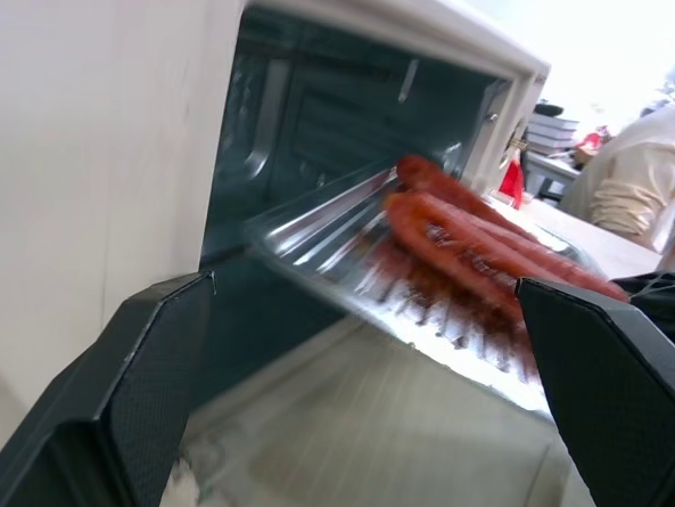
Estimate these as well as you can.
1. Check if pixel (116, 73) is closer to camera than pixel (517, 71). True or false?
True
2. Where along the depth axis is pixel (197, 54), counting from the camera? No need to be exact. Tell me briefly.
Depth: 10 centimeters.
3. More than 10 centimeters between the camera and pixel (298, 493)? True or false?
True
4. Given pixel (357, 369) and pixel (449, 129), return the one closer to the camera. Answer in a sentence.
The nearer one is pixel (357, 369).
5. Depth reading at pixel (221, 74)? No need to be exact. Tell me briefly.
Looks like 11 centimeters.
